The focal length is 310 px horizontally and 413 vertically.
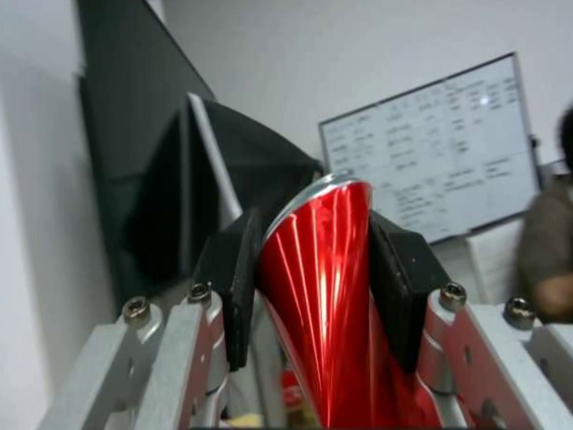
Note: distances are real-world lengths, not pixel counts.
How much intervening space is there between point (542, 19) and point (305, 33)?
1709 mm

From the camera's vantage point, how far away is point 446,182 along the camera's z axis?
2195 mm

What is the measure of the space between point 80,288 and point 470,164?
236.3 centimetres

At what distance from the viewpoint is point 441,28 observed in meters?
2.269

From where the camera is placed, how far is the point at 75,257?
0.670 meters

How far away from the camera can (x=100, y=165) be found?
0.585m

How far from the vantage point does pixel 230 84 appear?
2.447 meters

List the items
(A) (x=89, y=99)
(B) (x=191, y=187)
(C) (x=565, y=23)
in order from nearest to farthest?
(A) (x=89, y=99) → (B) (x=191, y=187) → (C) (x=565, y=23)

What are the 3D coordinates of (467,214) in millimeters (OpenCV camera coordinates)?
(1307, -3, 2194)

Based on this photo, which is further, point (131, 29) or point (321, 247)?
point (131, 29)

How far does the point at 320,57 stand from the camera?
2367mm

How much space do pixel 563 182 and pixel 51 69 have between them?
1745 mm

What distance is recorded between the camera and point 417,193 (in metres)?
2.213

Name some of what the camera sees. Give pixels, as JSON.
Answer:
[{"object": "crushed red can", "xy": [325, 293]}]

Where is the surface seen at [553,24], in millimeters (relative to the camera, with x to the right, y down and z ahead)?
(1918, -1024, 2187)

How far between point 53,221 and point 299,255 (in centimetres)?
72.7

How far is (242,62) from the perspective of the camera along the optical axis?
95.90 inches
